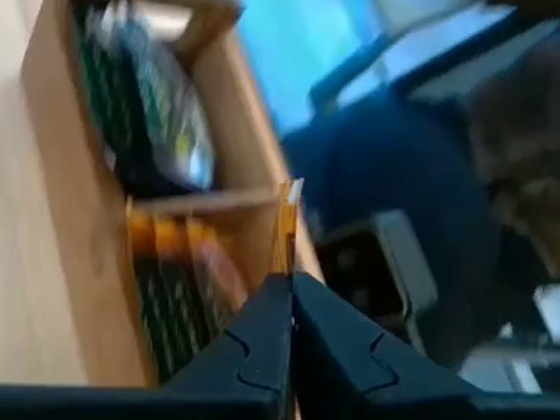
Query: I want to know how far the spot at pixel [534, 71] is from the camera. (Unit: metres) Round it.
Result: 0.60 metres
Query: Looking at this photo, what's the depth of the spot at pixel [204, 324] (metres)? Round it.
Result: 0.15 metres
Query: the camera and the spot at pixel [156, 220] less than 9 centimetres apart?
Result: nope
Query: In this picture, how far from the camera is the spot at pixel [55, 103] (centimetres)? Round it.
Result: 16 centimetres
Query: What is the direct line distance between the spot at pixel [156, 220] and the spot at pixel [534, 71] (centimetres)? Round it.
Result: 60 centimetres
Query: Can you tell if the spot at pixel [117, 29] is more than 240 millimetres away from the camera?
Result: nope
